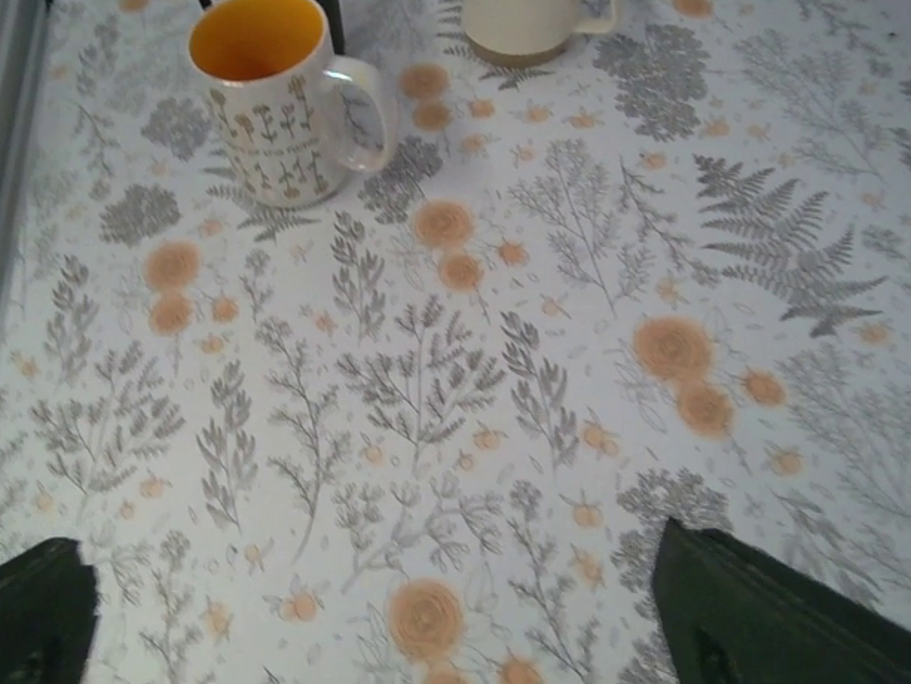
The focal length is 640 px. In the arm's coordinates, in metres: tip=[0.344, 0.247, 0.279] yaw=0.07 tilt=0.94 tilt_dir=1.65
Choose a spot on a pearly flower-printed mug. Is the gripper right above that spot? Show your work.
Pearly flower-printed mug: pixel (263, 122)
Where the gripper would land: (404, 654)
Offset right in the picture ≈ -0.080 m
Offset up in the picture ≈ 0.289 m
Picture right, in the arm's axes = (cos(yaw), sin(yaw)) = (cos(0.07), sin(0.07)) = (0.998, 0.070)
Picture up, in the arm's axes = (-sin(yaw), cos(yaw)) = (-0.070, 0.998)
Move = offset right × picture right + offset up × picture up = -0.080 × (0.998, 0.070) + 0.289 × (-0.070, 0.998) = (-0.100, 0.283) m
New position = tip + move = (0.344, 0.247) + (-0.100, 0.283) = (0.244, 0.530) m
Distance to move = √((-0.100)² + 0.283²) = 0.300 m
Lined up (within 0.02 m)? 0.300 ≥ 0.02, so no
